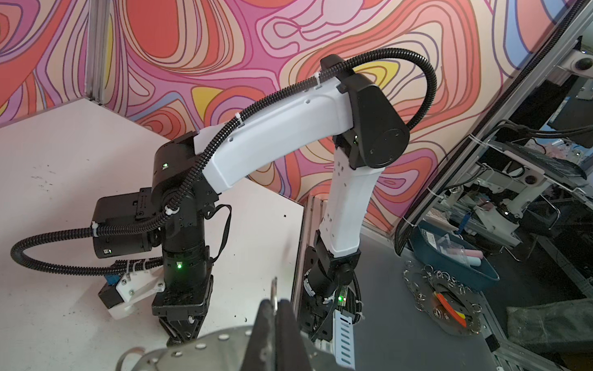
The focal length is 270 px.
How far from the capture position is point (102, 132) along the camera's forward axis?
26.28 inches

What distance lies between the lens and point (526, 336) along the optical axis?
2108mm

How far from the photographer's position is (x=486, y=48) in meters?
0.632

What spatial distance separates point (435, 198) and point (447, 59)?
34.2 centimetres

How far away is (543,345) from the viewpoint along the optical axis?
202.5 centimetres

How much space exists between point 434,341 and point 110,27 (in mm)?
1096

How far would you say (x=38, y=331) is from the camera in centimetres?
34.7

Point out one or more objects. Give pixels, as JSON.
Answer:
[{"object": "silver split ring", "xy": [117, 370]}]

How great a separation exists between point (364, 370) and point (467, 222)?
934 millimetres

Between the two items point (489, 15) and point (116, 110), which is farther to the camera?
point (116, 110)

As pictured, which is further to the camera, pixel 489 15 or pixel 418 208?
pixel 418 208

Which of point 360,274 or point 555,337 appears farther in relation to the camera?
point 555,337

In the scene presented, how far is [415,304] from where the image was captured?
0.721 m

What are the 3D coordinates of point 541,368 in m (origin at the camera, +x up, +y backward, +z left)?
(-0.404, -0.746, -0.580)

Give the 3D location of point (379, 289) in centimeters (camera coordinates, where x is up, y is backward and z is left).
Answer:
(-23.2, -70.3, -19.6)

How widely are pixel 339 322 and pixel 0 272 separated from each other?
1.867ft

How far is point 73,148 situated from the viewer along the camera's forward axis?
0.587 m

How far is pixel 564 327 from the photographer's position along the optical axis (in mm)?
2015
